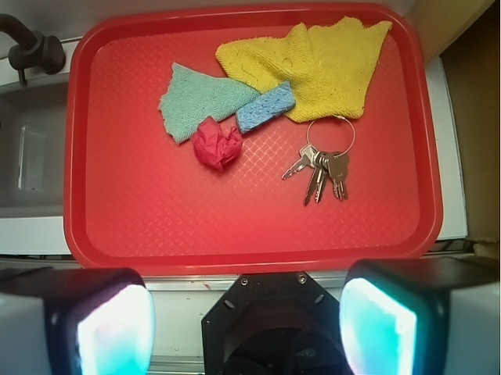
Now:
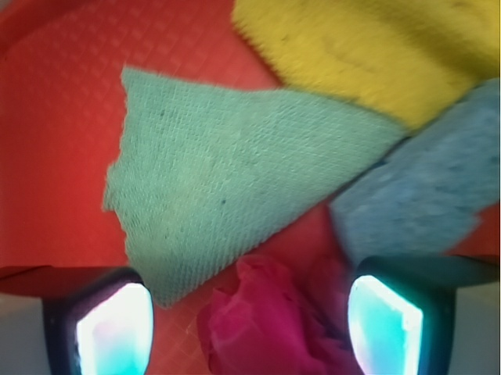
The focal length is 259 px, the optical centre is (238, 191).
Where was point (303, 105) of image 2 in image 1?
[232, 83]
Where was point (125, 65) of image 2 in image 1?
[174, 61]
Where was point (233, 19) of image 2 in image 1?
[215, 54]
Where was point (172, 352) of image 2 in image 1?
[174, 166]
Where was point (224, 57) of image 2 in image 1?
[210, 66]
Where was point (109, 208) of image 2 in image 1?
[160, 110]
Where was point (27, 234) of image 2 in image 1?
[113, 120]
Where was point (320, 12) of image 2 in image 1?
[241, 57]
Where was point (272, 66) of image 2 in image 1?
[225, 70]
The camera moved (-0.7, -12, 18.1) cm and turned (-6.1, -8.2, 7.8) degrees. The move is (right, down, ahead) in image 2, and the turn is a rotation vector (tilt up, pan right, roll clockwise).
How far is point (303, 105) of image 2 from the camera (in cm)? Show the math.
Same point in image 1: (232, 83)
Lens distortion: small
With the camera's turn undone = (232, 83) rotated by (6.1, 8.2, -7.8) degrees = (252, 48)
Disparity in y = 48 - 105 = -57 px
Pixels from centre = 48 - 191 = -143 px
Depth = (focal length * move down - pixels from centre * move ahead) / disparity = (259 * (-12) - (-143) * 18.1) / (-57) = (-3108 - (-2588.3)) / (-57) = -519.7 / (-57) = 9.1 cm
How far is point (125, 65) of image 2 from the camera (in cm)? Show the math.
Same point in image 1: (174, 61)
Lens distortion: small
With the camera's turn undone = (174, 61) rotated by (6.1, 8.2, -7.8) degrees = (190, 37)
Disparity in x = 190 - 125 = 65 px
Pixels from centre = 190 - 238 = -48 px
Depth = (focal length * move right - pixels from centre * move ahead) / disparity = (259 * (-0.7) - (-48) * 18.1) / 65 = (-181.3 - (-868.8)) / 65 = 687.5 / 65 = 10.6 cm
